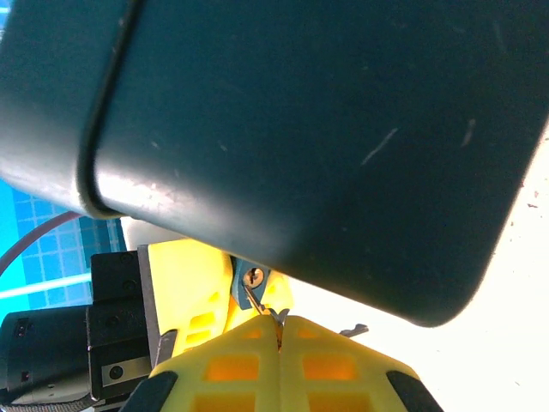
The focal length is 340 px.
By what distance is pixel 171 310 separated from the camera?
0.382 ft

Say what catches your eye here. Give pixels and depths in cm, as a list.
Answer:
- key [260,302]: 12.8 cm
- padlock [240,283]: 11.6 cm

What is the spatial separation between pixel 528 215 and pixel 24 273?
0.814m

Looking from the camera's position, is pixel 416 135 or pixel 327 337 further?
pixel 327 337

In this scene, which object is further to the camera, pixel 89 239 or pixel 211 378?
pixel 89 239

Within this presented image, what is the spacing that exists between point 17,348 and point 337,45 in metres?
0.243

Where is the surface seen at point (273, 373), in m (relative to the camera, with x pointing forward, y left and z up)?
(0.062, 0.000, -0.031)

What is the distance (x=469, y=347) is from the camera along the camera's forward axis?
181 millimetres

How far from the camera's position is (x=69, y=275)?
693mm

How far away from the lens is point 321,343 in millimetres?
74

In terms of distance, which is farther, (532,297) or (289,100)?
(532,297)

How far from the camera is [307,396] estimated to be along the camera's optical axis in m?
0.056

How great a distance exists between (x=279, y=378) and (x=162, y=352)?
8.0cm

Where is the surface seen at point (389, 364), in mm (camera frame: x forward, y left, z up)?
(65, -22, -30)

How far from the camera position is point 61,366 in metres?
0.202

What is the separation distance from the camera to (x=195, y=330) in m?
0.124

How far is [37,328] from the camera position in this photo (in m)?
0.205

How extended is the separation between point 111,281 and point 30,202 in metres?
0.672
